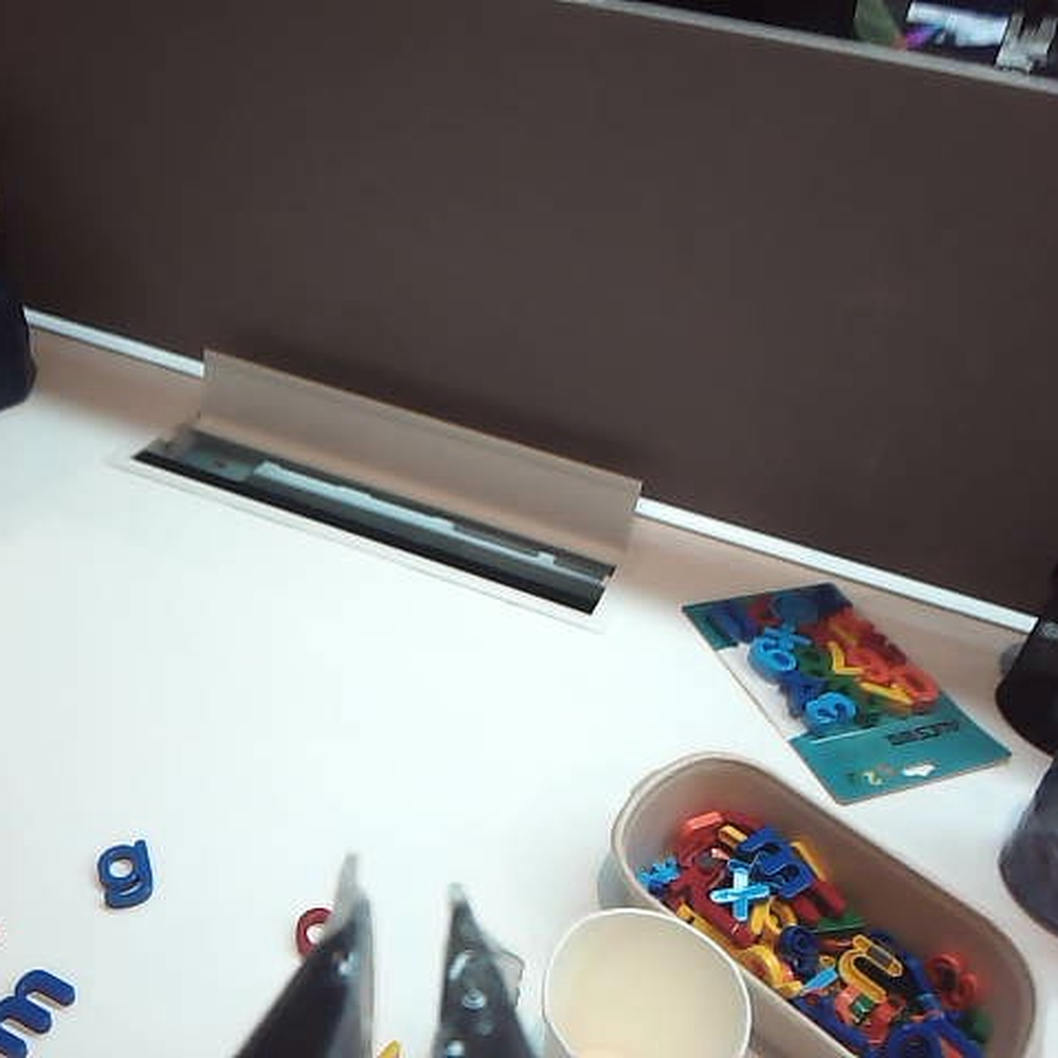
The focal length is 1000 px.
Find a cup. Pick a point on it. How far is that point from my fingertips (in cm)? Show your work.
Where the fingertips would meet: at (401, 916), depth ≈ 9.6 cm
Cup: at (642, 986), depth ≈ 39.5 cm
Forward = object depth − fingertip depth = 39.5 − 9.6 = 29.9 cm
Right of the fingertips ≈ 6.7 cm
Down from the fingertips ≈ 14.3 cm
Straight-line distance = √(forward² + right² + down²) = √(29.9² + 6.7² + 14.3²) = 33.8 cm
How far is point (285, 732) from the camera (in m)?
0.555
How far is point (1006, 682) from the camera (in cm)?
65.4
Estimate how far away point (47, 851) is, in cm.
47.5
